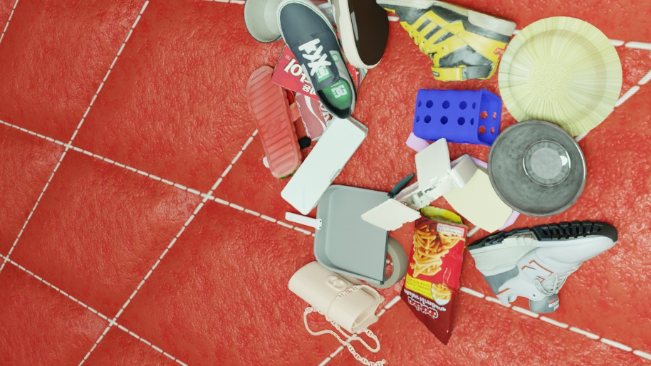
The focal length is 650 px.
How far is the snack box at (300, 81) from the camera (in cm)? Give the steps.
Edge pixels: (275, 65), (356, 88)
Real size across the line of sight ≈ 15.3 cm
Size in the image = sqrt((356 - 275)^2 + (88 - 65)^2) = 84 px
Depth = focal length * real size / size in the image = 650 * 15.3 / 84 = 118.4 cm
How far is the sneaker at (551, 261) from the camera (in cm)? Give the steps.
Edge pixels: (471, 255), (617, 234)
Real size across the line of sight ≈ 22.6 cm
Size in the image = sqrt((617 - 471)^2 + (255 - 234)^2) = 148 px
Depth = focal length * real size / size in the image = 650 * 22.6 / 148 = 99.3 cm
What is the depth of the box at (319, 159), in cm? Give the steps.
Edge pixels: (355, 119), (292, 206)
Real size across the line of sight ≈ 19.9 cm
Size in the image = sqrt((355 - 292)^2 + (206 - 119)^2) = 107 px
Depth = focal length * real size / size in the image = 650 * 19.9 / 107 = 120.9 cm
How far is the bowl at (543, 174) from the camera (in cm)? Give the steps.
Edge pixels: (488, 169), (586, 169)
Real size across the line of sight ≈ 15.0 cm
Size in the image = 586 - 488 = 98 px
Depth = focal length * real size / size in the image = 650 * 15.0 / 98 = 99.5 cm
